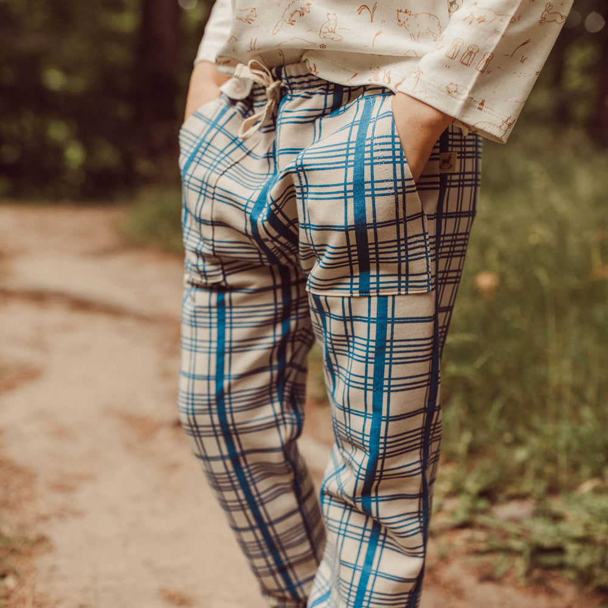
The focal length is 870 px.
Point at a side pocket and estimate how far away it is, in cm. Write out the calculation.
Pixel: (362, 208)
Endpoints: (353, 103), (371, 294)
Apparent span = √((371 − 353)² + (294 − 103)²) = 192 px
Physical span ≈ 14.3 cm
Depth = focal length × physical span ÷ apparent span = 870 × 14.3 ÷ 192 = 64.8 cm
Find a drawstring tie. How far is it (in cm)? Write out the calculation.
Pixel: (270, 92)
Endpoints: (255, 132), (259, 62)
Apparent span = √((259 − 255)² + (132 − 62)²) = 70 px
Physical span ≈ 5.8 cm
Depth = focal length × physical span ÷ apparent span = 870 × 5.8 ÷ 70 = 72.1 cm
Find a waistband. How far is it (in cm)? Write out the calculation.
Pixel: (267, 87)
Endpoints: (232, 98), (309, 70)
Apparent span = √((309 − 232)² + (98 − 70)²) = 82 px
Physical span ≈ 6.7 cm
Depth = focal length × physical span ÷ apparent span = 870 × 6.7 ÷ 82 = 71.1 cm
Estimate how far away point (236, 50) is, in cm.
71.5
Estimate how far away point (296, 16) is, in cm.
67.2
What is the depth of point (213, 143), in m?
0.741
